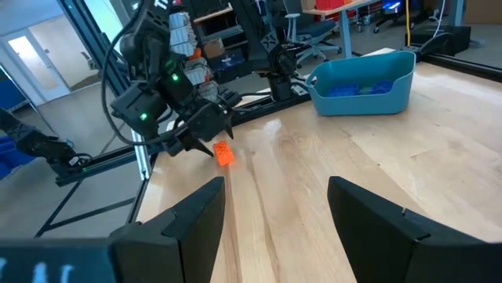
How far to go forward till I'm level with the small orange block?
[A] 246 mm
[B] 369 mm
B
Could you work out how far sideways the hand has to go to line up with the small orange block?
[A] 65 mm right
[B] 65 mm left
B
